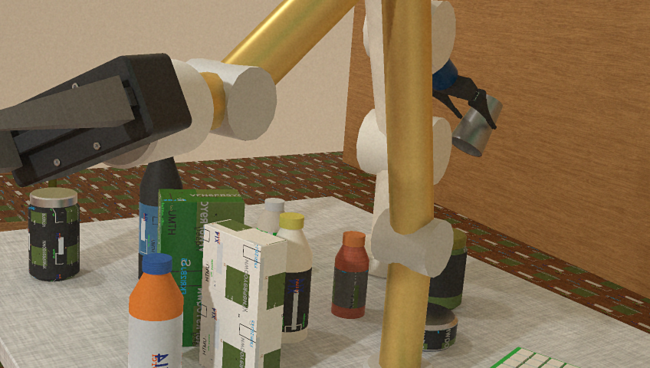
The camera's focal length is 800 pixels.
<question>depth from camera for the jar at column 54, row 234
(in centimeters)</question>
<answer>110.1 cm.</answer>
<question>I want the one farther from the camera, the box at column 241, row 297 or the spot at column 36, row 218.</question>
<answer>The spot at column 36, row 218.</answer>
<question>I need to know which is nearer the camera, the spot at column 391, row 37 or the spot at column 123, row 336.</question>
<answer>The spot at column 391, row 37.</answer>
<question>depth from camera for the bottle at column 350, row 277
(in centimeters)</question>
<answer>105.6 cm.</answer>
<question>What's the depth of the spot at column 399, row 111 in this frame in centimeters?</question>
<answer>75.8 cm.</answer>
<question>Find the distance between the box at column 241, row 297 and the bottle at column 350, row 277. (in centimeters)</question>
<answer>24.2 cm.</answer>
